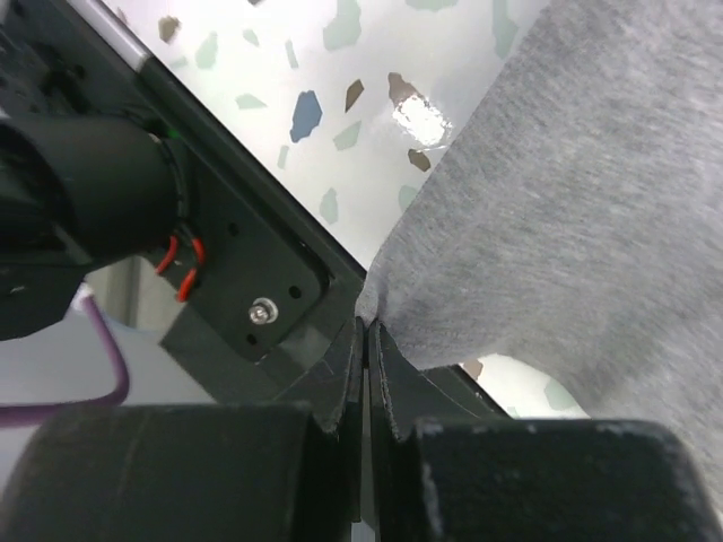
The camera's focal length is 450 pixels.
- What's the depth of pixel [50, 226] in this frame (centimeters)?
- about 13.9 centimeters
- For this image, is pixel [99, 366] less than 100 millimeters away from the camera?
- no
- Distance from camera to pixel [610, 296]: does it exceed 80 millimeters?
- yes
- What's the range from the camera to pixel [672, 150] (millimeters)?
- about 133 millimeters
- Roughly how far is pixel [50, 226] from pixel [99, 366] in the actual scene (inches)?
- about 4.6 inches
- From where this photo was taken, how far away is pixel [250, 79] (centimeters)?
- about 18.5 centimeters
